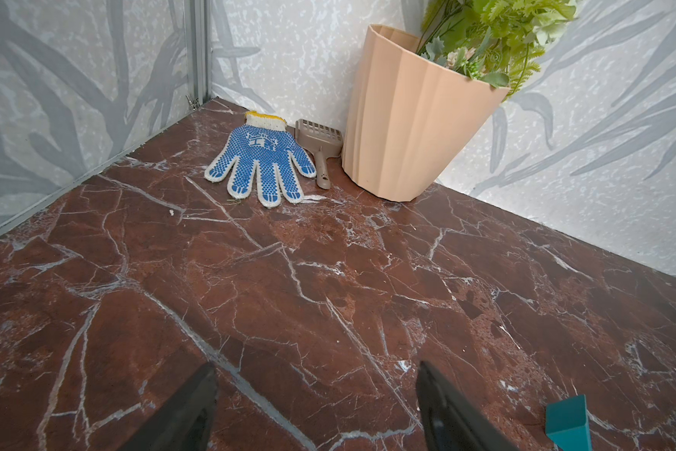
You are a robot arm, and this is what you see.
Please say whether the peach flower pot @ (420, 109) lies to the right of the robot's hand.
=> yes
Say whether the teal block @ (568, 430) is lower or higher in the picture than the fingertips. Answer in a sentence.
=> The teal block @ (568, 430) is lower in the picture.
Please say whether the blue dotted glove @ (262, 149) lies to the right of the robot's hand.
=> no
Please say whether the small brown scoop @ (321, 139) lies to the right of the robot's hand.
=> yes
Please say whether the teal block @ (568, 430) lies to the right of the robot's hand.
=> yes
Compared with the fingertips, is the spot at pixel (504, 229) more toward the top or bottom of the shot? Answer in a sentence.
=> The spot at pixel (504, 229) is closer to the top edge than the fingertips.
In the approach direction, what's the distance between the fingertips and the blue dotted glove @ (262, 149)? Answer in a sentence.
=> Looking down the gripper's axis, the fingertips are behind the blue dotted glove @ (262, 149) by 13.9 inches.
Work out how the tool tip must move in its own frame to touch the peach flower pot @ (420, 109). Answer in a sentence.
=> In the gripper frame, the offset from the fingertips to the peach flower pot @ (420, 109) is 5.0 inches right, 2.7 inches up and 10.5 inches forward.
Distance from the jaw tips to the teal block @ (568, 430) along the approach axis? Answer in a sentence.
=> To be level with the teal block @ (568, 430), the gripper must still advance 2.4 inches.
